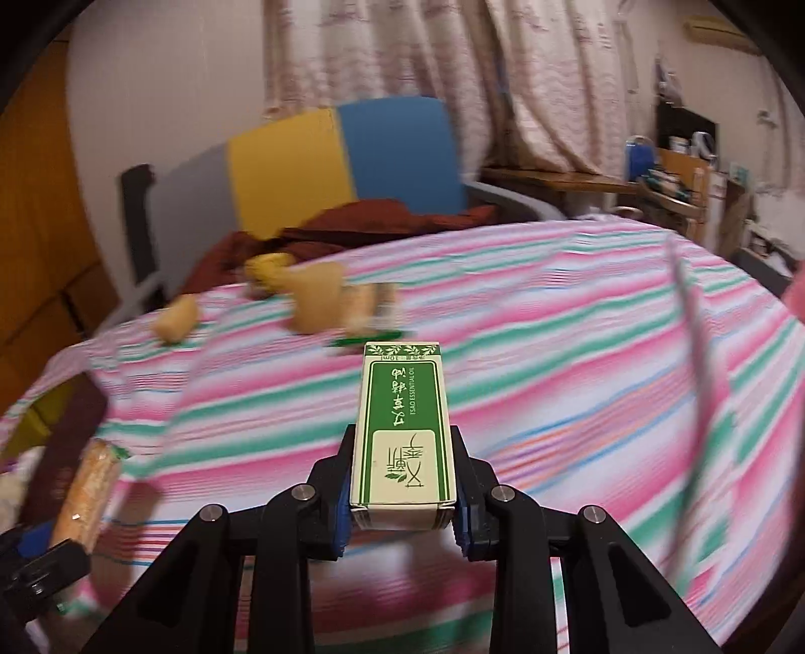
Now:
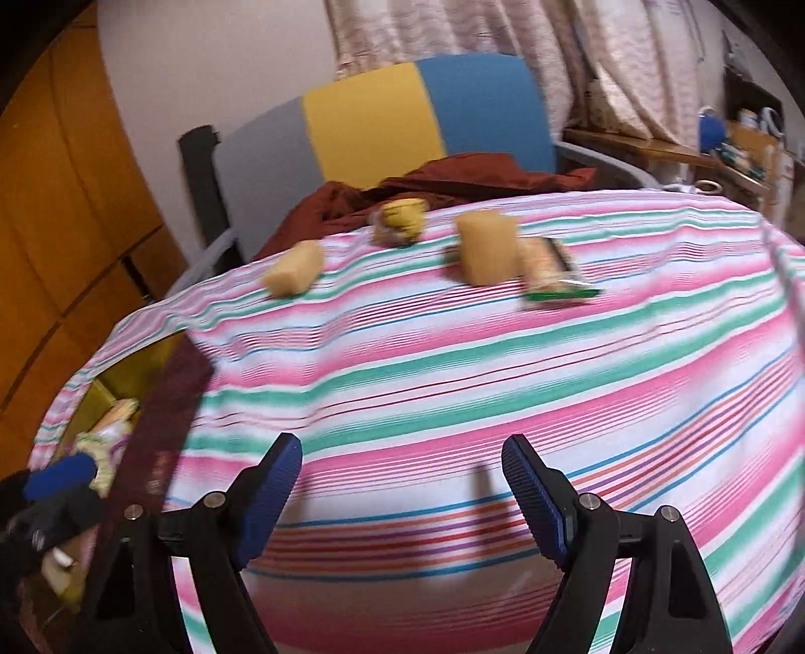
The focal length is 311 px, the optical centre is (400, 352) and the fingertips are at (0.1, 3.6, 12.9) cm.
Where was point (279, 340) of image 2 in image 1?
[156, 382]
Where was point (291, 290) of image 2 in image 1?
[168, 340]
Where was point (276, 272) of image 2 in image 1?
[160, 324]
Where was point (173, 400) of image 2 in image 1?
[75, 427]
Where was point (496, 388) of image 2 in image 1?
[278, 427]
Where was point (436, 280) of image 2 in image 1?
[276, 330]
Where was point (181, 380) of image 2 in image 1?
[82, 412]
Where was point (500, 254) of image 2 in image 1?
[321, 306]
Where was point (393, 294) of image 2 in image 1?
[241, 343]
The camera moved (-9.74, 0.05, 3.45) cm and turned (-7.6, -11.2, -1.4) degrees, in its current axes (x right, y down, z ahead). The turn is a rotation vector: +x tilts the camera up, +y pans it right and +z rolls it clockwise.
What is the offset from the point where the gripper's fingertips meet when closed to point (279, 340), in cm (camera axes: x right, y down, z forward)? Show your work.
Match in image 1: (156, 382)
Lens distortion: too large to triangulate
Depth by eye: about 26.7 cm
Right of the camera: about -10.9 cm
Down from the camera: about -1.1 cm
From the fingertips = (right, down, depth) - fingertips = (-10.9, -1.1, 26.7) - (0.1, 3.6, 12.9) = (-11.0, -4.7, 13.8) cm
Between the fingers? no
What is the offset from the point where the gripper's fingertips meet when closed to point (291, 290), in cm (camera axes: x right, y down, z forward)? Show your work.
Match in image 1: (168, 340)
Lens distortion: too large to triangulate
Depth by eye: about 30.9 cm
Right of the camera: about -11.4 cm
Down from the camera: about -6.5 cm
From the fingertips = (right, down, depth) - fingertips = (-11.4, -6.5, 30.9) - (0.1, 3.6, 12.9) = (-11.5, -10.1, 18.0) cm
Between the fingers? no
